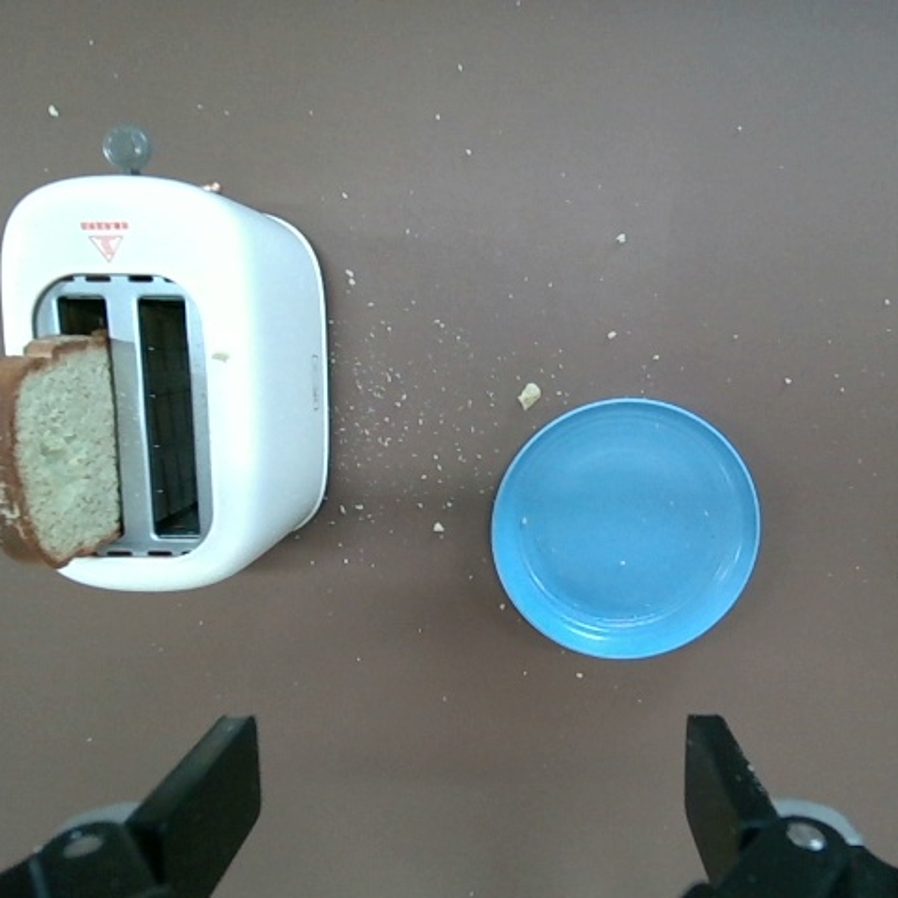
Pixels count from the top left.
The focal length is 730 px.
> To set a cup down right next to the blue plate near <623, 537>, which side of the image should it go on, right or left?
Right.
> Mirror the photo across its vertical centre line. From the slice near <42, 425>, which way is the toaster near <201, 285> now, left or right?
Left.
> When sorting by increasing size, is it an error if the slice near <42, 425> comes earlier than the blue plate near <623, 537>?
No.
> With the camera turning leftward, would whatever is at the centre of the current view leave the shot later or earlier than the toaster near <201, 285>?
Earlier.
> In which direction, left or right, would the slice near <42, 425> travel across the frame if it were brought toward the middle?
Right.
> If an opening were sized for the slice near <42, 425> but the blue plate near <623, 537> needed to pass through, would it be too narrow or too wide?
Too narrow.
